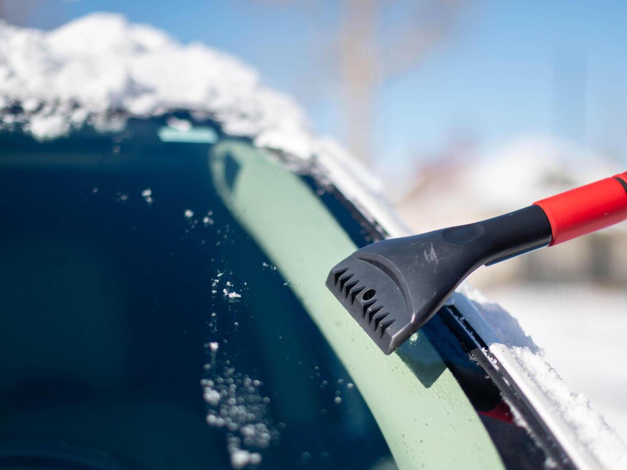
> Estimate, in the real 3D scene, the distance from the black plastic scraper head at <427, 270> to pixel <36, 233>.
A) 48.2 cm
B) 31.9 cm
C) 72.9 cm
D) 110.1 cm
B
> Pixel <80, 303> — depth?
A) 52.3 cm
B) 35.6 cm
A
> Is the black plastic scraper head more than 31 cm from where the picture was taken?
A) Yes
B) No
A
> Compute the depth of pixel <36, 233> in camera coordinates.
A) 56.2 cm
B) 107.7 cm
A
> Kindly provide the distance between pixel <466, 405> and pixel <474, 371>.
A) 3.1 cm
B) 6.3 cm
A
> So how far away from us is pixel <474, 371> in this picture?
A) 20.2 cm
B) 52.1 cm
C) 32.5 cm
B
> Range to pixel <466, 405>?
A) 8.1 cm
B) 50.2 cm
C) 14.9 cm
D) 27.3 cm
B
